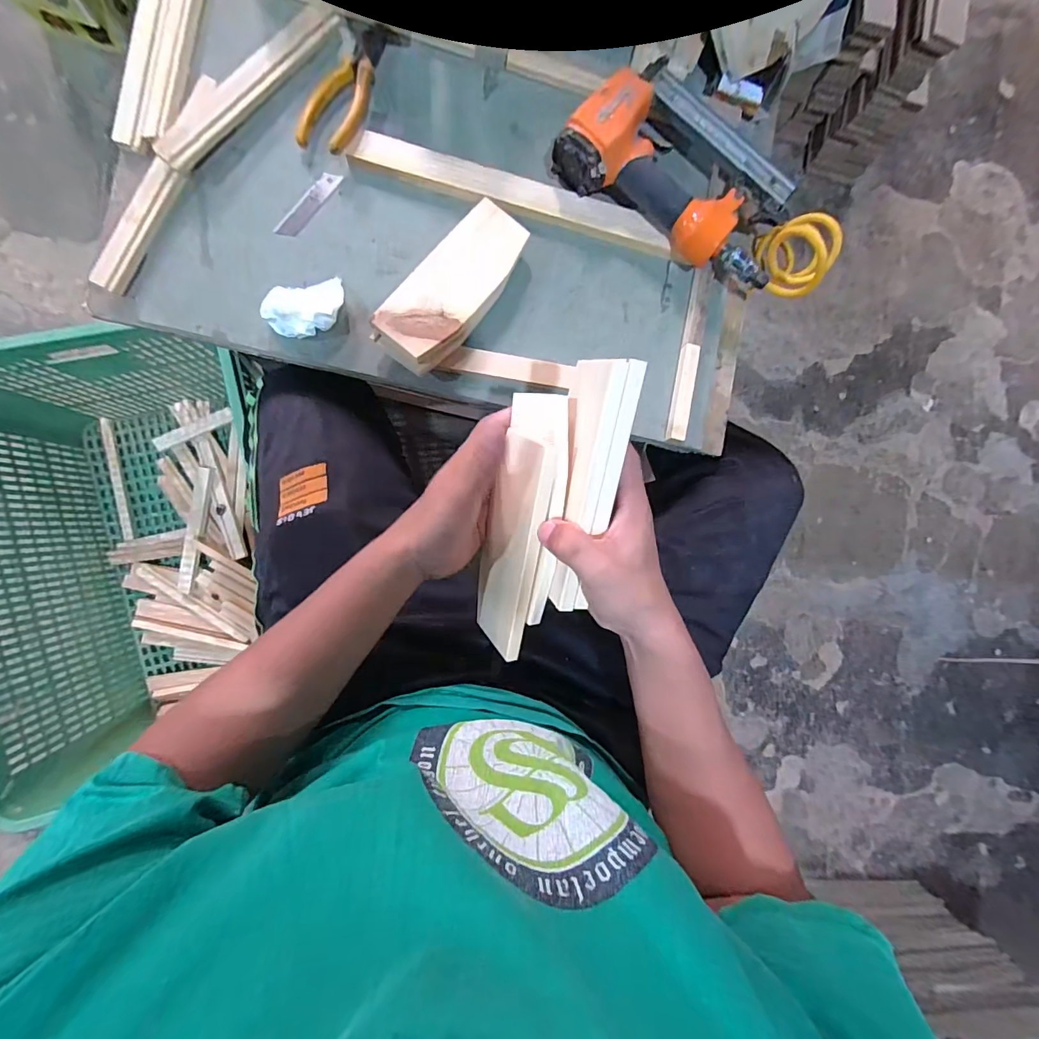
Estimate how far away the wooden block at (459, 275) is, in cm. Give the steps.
Endpoints: (518, 222), (391, 356)
Physical span ≈ 18.8 cm
Span in the image = √((518 − 391)² + (356 − 222)²) = 185 px
Focal length ≈ 450 px
Distance from the camera = focal length × physical span ÷ span in the image = 450 × 18.8 ÷ 185 = 45.7 cm
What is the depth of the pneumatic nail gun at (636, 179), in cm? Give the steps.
Endpoints: (553, 144), (770, 278)
Physical span ≈ 27.4 cm
Span in the image = √((770 − 553)² + (278 − 144)²) = 255 px
Distance from the camera = focal length × physical span ÷ span in the image = 450 × 27.4 ÷ 255 = 48.4 cm
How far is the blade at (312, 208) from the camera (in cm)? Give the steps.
Endpoints: (335, 174), (282, 236)
Physical span ≈ 8.3 cm
Span in the image = √((335 − 282)² + (236 − 174)²) = 82 px
Distance from the camera = focal length × physical span ÷ span in the image = 450 × 8.3 ÷ 82 = 45.5 cm
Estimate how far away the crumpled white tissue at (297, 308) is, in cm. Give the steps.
Endpoints: (259, 314), (344, 300)
Physical span ≈ 8.5 cm
Span in the image = √((344 − 259)² + (314 − 300)²) = 86 px
Distance from the camera = focal length × physical span ÷ span in the image = 450 × 8.5 ÷ 86 = 44.5 cm
